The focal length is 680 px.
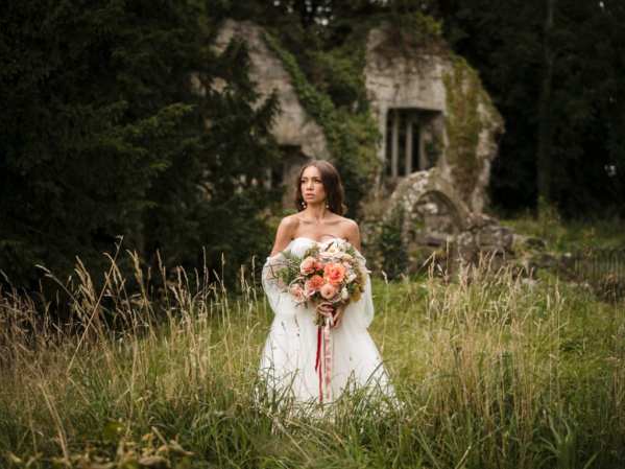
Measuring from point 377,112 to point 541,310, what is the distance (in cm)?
921

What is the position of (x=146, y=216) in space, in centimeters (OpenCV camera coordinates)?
(-171, -18, 697)

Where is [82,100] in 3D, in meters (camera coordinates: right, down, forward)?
(-2.02, -1.18, 5.96)

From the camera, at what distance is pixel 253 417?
3.63 metres

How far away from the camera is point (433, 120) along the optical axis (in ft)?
53.2

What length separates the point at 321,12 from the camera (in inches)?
639

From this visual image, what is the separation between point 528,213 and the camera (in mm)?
16598

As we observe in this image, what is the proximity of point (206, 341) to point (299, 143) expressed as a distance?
1061cm

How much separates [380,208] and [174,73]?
6349 mm

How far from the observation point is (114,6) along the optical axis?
17.7ft

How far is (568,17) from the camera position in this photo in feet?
59.5

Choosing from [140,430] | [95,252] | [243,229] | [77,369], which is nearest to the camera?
[140,430]

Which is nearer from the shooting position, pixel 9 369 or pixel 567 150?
pixel 9 369

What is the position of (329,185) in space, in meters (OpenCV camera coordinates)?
(0.11, -0.33, 4.50)

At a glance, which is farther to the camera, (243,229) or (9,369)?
(243,229)

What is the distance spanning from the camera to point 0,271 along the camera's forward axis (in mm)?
4729

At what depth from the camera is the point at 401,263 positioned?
949cm

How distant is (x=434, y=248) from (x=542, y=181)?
833 cm

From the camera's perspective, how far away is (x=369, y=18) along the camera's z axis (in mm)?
15696

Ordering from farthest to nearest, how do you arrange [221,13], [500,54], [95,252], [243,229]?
1. [500,54]
2. [221,13]
3. [243,229]
4. [95,252]

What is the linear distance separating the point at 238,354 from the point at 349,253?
110 centimetres

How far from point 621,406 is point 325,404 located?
1.56 metres

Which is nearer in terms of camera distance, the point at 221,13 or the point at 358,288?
the point at 358,288
